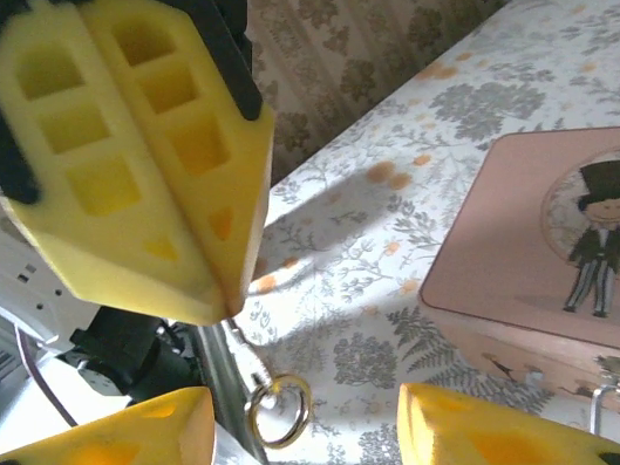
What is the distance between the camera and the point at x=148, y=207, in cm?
Approximately 8.0 centimetres

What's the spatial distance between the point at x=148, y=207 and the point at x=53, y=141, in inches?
Approximately 0.8 inches

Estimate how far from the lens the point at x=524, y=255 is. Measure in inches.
Approximately 11.7 inches

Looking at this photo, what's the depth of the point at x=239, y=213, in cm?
Approximately 8.6 centimetres

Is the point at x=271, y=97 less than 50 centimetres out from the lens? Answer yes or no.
No

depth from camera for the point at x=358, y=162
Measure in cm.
Approximately 63.0 centimetres

